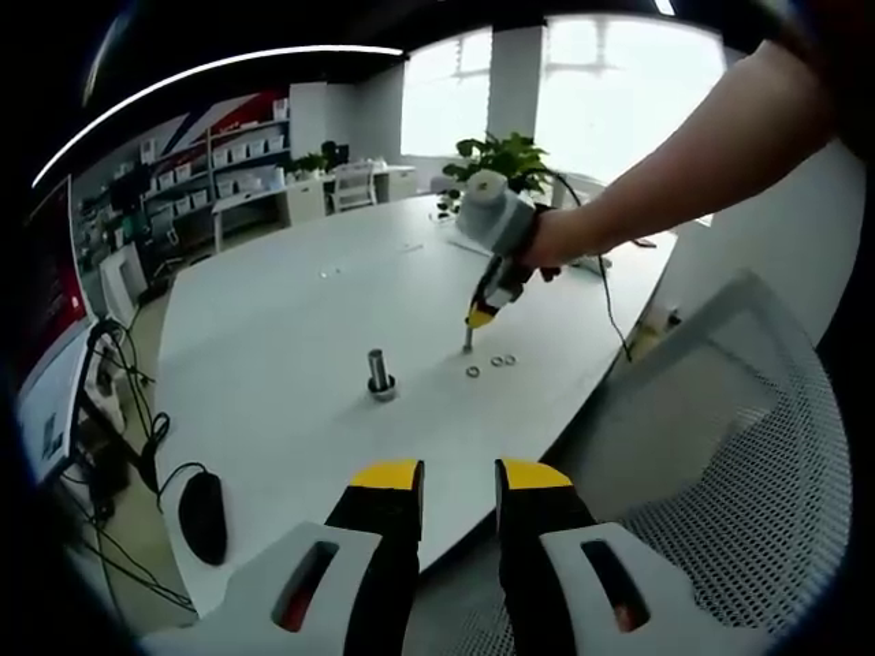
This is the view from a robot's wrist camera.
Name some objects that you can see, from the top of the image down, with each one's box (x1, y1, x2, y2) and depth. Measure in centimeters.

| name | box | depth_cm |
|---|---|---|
| green potted plant | [438, 131, 548, 219] | 91.7 |
| white storage bin | [249, 138, 265, 157] | 360.3 |
| green potted plant | [290, 153, 327, 179] | 283.6 |
| white office chair | [332, 163, 376, 212] | 296.0 |
| white storage bin | [217, 180, 235, 198] | 350.6 |
| white desk | [156, 195, 675, 615] | 39.9 |

